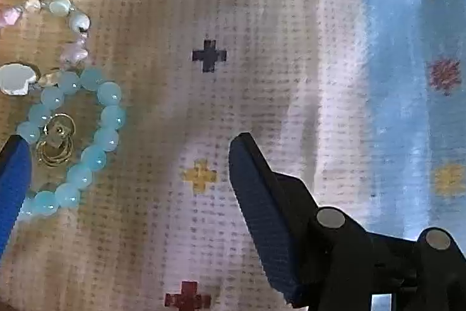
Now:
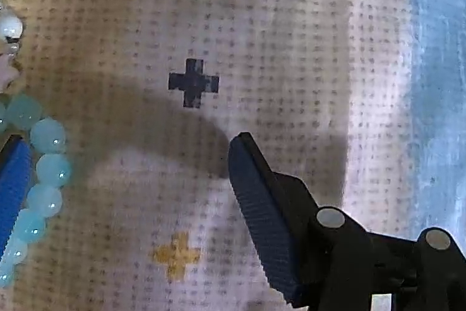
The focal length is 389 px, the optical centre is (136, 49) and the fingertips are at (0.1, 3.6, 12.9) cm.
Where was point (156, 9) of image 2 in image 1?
[182, 9]
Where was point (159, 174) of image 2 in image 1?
[186, 118]
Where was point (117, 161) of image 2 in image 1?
[157, 111]
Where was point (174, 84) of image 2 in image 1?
[196, 57]
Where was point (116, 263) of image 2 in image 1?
[155, 183]
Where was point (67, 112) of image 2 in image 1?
[122, 79]
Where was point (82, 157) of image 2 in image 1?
[132, 109]
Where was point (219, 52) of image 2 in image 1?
[226, 35]
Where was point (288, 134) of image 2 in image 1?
[277, 88]
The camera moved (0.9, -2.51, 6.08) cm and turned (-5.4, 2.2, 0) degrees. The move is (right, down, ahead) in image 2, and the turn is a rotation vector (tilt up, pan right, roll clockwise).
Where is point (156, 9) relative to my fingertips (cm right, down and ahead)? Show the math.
In image 1: (182, 9)
Lens distortion: small
Without the rotation = (182, 9) rotated by (5.4, -2.2, 0) degrees = (167, -28)
Shift in y = -28 − 9 = -37 px
Pixels from centre = -28 − 49 = -77 px
Depth = (focal length × move down − pixels from centre × move ahead) / shift = (389 × (-2.51) − (-77) × 6.08) / (-37) = (-976.39 − (-468.16)) / (-37) = -508.23 / (-37) = 13.7 cm
Right of the camera = (x − centre x) × depth / focal length = (156 − 136) × 13.7 / 389 = 0.7 cm
Down from the camera = (y − centre y) × depth / focal length = (9 − 49) × 13.7 / 389 = -1.4 cm
Offset = (right, down, depth) − fingertips = (0.7, -1.4, 13.7) − (0.1, 3.6, 12.9) = (0.6, -5.0, 0.8) cm
If I closed now, would that point be between the fingertips? no
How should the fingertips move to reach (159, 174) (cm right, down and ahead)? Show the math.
In image 1: (186, 118)
Lens distortion: small
Without the rotation = (186, 118) rotated by (5.4, -2.2, 0) degrees = (170, 80)
Shift in y = 80 − 174 = -94 px
Pixels from centre = 80 − 49 = 31 px
Depth = (focal length × move down − pixels from centre × move ahead) / shift = (389 × (-2.51) − 31 × 6.08) / (-94) = (-976.39 − 188.48) / (-94) = -1164.87 / (-94) = 12.4 cm
Right of the camera ≈ 0.7 cm
Down from the camera ≈ 4.1 cm
Offset = (right, down, depth) − fingertips = (0.7, 4.1, 12.4) − (0.1, 3.6, 12.9) = (0.6, 0.5, -0.5) cm
If I closed now, would that point be between the fingertips? yes
